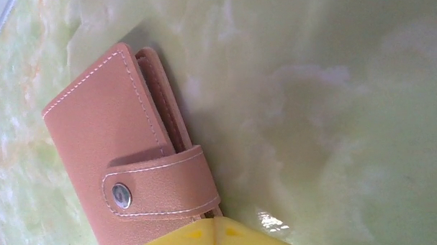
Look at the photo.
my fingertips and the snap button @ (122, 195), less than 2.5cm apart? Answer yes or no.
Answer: no
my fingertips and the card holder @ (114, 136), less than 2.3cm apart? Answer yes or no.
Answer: no
